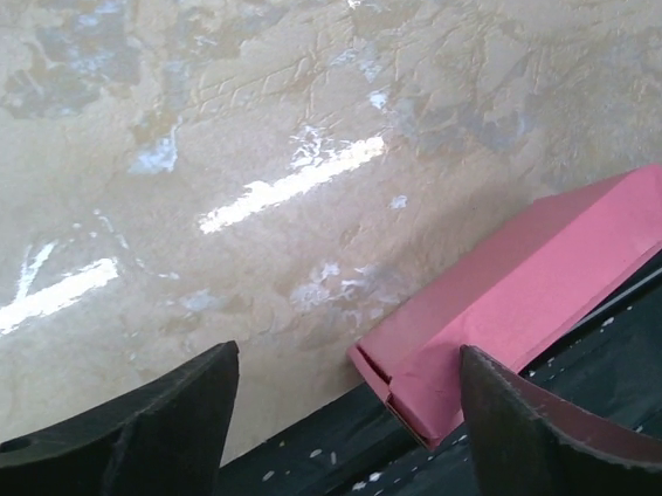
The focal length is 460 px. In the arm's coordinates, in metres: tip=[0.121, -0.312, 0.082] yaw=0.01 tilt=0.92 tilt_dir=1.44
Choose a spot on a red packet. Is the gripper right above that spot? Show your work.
Red packet: at (532, 277)
Going straight down, the gripper lands at: (323, 341)
Offset right in the picture ≈ 0.064 m
Offset up in the picture ≈ 0.027 m
Picture right, in the arm's axes = (cos(yaw), sin(yaw)) = (cos(0.01), sin(0.01)) = (1.000, 0.010)
Picture up, in the arm's axes = (-sin(yaw), cos(yaw)) = (-0.010, 1.000)
Move = offset right × picture right + offset up × picture up = 0.064 × (1.000, 0.010) + 0.027 × (-0.010, 1.000) = (0.064, 0.028) m
Target = tip + move = (0.121, -0.312) + (0.064, 0.028) = (0.185, -0.284) m
Distance to move = √(0.064² + 0.028²) = 0.070 m
Lined up (within 0.02 m)? 0.070 ≥ 0.02, so no
